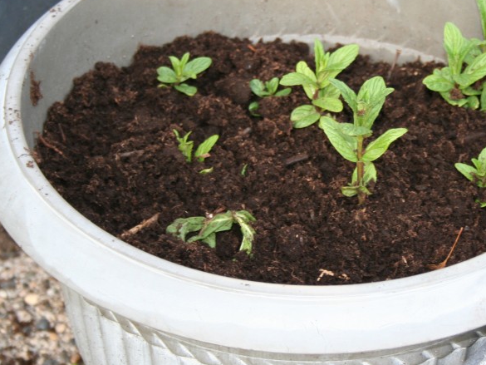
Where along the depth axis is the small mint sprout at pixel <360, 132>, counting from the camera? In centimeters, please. 92.2 cm
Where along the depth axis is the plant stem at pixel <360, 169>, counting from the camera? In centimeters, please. 96.2 cm
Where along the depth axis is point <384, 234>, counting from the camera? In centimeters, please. 94.5 cm
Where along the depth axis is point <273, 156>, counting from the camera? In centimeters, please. 100.6 cm
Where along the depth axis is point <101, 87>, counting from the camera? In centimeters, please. 104.1 cm
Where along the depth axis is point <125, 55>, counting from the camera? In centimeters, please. 107.0 cm
